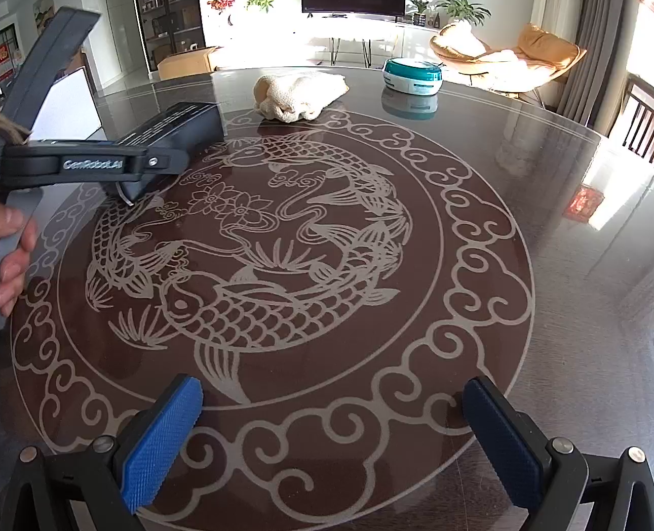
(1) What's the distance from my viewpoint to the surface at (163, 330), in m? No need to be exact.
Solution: 0.13 meters
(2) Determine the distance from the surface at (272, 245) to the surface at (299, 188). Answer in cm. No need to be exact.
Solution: 5 centimeters
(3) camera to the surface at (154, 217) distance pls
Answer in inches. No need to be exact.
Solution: 7 inches
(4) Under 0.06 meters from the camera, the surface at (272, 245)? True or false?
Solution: false
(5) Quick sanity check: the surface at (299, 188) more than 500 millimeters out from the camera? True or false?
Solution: false
